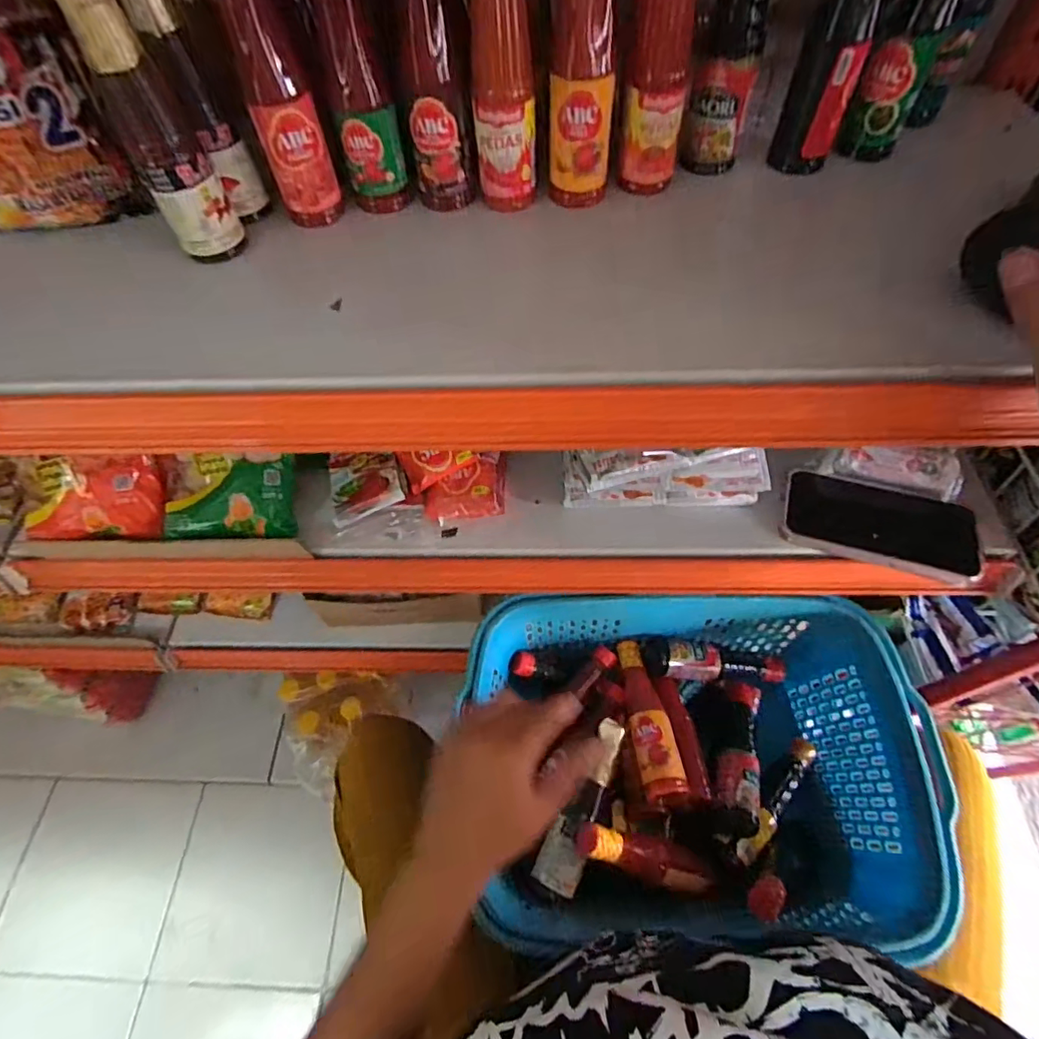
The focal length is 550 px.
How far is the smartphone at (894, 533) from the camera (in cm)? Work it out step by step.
Edge pixels: (783, 508), (983, 554)
Real size across the view ≈ 17.1 cm
Size in the image = √((983 - 783)² + (554 - 508)²) = 205 px
Distance = focal length × real size / size in the image = 550 × 17.1 / 205 = 45.9 cm
